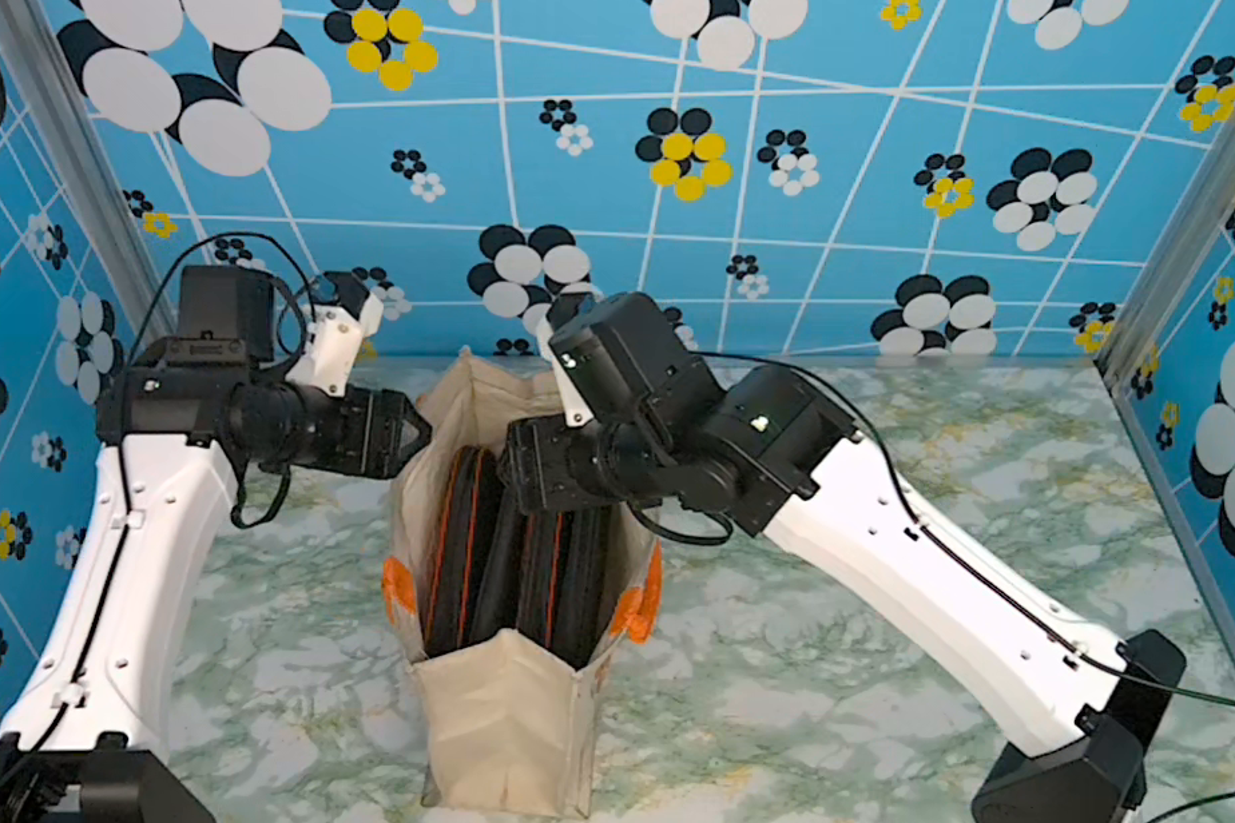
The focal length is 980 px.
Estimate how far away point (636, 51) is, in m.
0.958
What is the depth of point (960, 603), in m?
0.490
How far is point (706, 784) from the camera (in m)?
0.896
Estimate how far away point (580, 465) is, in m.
0.651
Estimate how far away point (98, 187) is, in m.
1.039
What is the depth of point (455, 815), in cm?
88.0
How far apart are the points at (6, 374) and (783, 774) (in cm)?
80.9
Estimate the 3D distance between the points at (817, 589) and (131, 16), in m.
0.875
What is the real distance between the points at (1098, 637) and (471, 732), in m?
0.483
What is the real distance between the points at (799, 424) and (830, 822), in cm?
50.4
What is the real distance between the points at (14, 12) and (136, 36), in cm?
10.2
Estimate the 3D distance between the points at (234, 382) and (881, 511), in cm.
37.3
